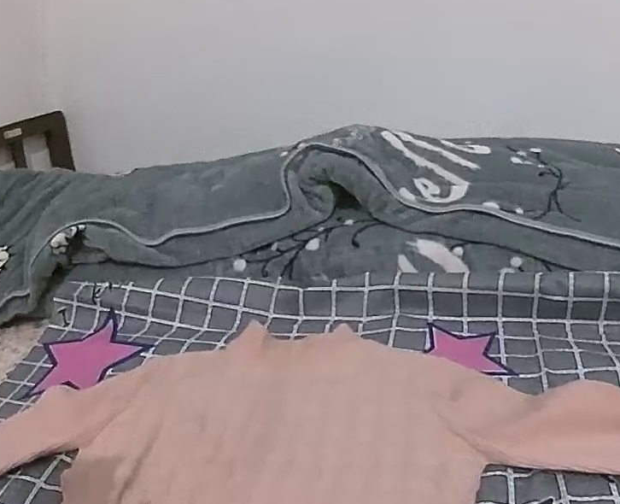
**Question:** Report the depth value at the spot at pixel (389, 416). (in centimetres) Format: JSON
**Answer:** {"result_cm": 45.3}

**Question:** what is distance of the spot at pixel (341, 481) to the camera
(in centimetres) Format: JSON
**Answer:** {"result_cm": 37.7}

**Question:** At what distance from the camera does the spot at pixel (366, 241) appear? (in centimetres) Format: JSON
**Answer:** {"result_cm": 69.4}

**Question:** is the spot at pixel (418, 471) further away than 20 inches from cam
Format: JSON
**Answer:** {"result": false}

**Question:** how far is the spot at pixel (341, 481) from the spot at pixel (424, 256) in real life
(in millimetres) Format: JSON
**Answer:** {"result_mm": 356}

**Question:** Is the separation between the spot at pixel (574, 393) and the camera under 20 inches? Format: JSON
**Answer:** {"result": true}

